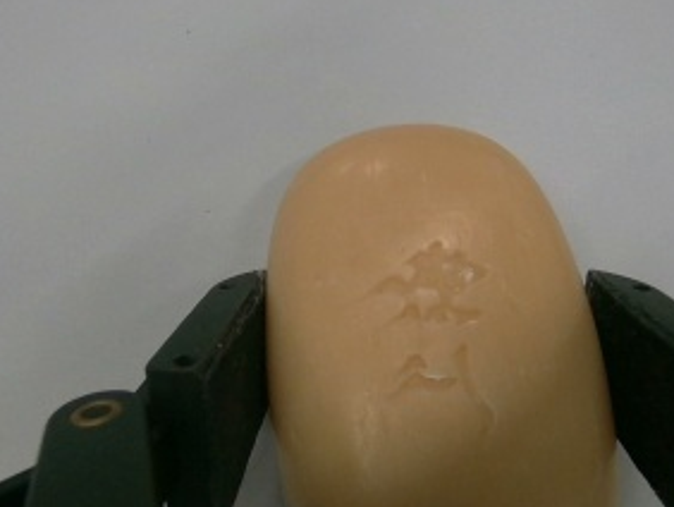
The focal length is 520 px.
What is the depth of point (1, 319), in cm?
11.0
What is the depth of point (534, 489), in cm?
7.2
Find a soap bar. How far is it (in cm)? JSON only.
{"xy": [440, 414], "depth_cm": 7.2}
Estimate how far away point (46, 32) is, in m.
0.135
